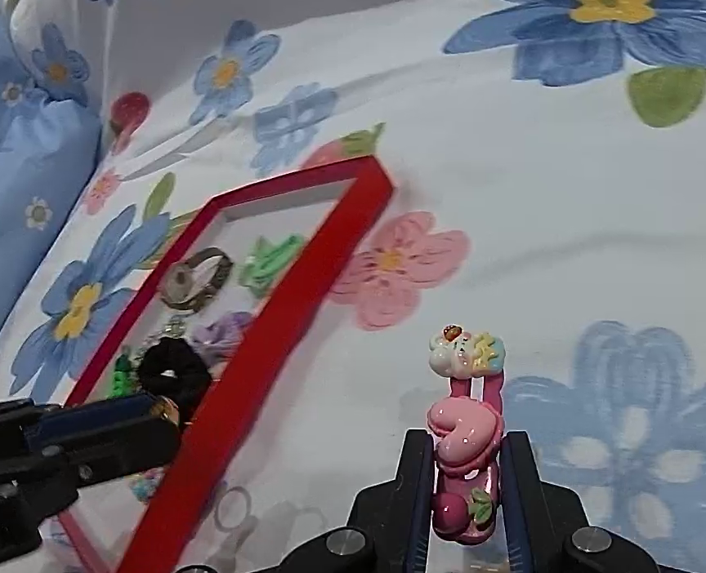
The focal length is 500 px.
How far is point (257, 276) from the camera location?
31.8 cm

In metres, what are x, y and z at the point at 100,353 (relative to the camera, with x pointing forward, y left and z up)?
(0.382, 0.214, -0.051)

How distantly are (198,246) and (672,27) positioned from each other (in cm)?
42.4

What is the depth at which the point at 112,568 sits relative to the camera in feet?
0.734

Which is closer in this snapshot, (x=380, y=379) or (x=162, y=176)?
(x=380, y=379)

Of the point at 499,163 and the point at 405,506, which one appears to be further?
the point at 499,163

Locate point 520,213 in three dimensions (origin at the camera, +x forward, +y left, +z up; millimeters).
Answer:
(242, -83, 38)

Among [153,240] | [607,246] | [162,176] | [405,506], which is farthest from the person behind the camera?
[162,176]

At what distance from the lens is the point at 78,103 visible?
74.1cm

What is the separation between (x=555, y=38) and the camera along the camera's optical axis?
331 mm

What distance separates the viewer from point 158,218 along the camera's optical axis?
0.521 metres

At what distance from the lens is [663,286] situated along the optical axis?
17.1 centimetres

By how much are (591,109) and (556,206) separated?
8.1 centimetres

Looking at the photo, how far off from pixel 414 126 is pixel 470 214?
0.116 m

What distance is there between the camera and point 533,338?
19.2 cm

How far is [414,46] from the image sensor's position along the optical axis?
16.65 inches

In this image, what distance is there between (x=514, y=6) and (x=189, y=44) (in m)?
0.417

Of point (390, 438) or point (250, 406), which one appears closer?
point (390, 438)

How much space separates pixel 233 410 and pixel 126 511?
4.40 inches

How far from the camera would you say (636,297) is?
17.5cm

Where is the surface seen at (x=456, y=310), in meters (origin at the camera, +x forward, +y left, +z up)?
(0.225, -0.047, -0.011)

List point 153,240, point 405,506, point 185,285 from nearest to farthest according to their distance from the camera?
point 405,506 → point 185,285 → point 153,240

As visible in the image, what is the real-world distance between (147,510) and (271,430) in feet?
0.241
